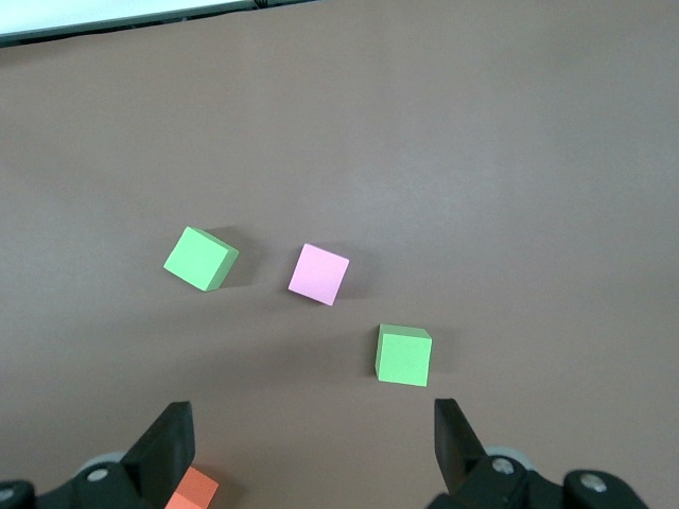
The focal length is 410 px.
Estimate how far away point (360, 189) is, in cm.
55.9
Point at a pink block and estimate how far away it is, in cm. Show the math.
Pixel: (319, 270)
Opposite edges: (309, 297), (327, 252)
Apparent size = sqrt((327 - 309)^2 + (297 - 252)^2) = 48 px
Physical size: about 6.0 cm
Distance from the camera = focal length * physical size / apparent size = 410 * 6.0 / 48 = 51.2 cm
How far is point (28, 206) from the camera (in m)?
0.566
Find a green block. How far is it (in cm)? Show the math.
Pixel: (202, 259)
Opposite edges: (188, 282), (214, 236)
Apparent size = sqrt((214 - 188)^2 + (282 - 236)^2) = 53 px
Physical size: about 6.5 cm
Distance from the camera = focal length * physical size / apparent size = 410 * 6.5 / 53 = 50.3 cm
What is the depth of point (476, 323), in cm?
56.1
